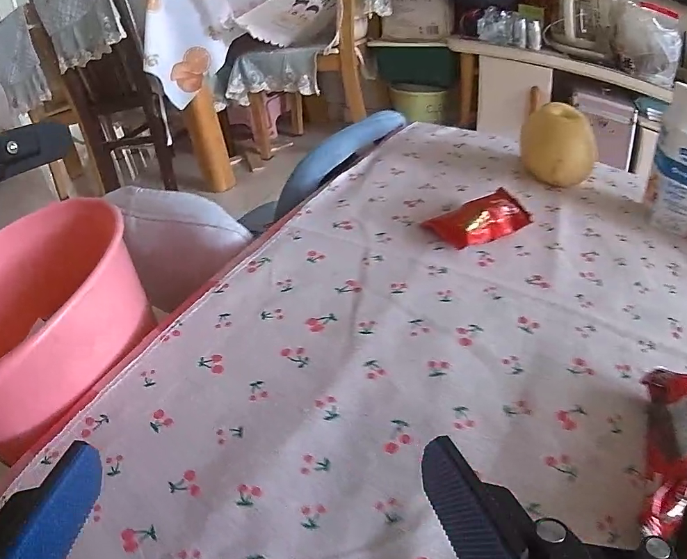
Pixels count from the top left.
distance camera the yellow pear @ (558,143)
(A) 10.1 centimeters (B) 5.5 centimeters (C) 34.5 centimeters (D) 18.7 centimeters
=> C
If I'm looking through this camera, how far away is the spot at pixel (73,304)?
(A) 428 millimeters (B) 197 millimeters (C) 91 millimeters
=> B
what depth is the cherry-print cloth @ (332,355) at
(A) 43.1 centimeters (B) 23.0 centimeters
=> B
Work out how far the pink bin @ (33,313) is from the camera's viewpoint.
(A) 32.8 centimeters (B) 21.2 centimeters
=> A
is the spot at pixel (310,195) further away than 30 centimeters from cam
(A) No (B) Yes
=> B
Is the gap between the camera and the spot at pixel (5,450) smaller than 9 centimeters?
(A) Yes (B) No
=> B
